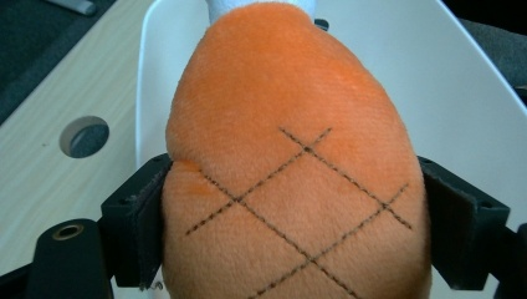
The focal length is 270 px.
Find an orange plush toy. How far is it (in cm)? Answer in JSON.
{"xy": [295, 213], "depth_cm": 6.2}
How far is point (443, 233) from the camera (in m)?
0.071
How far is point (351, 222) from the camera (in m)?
0.062
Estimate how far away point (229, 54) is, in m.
0.071
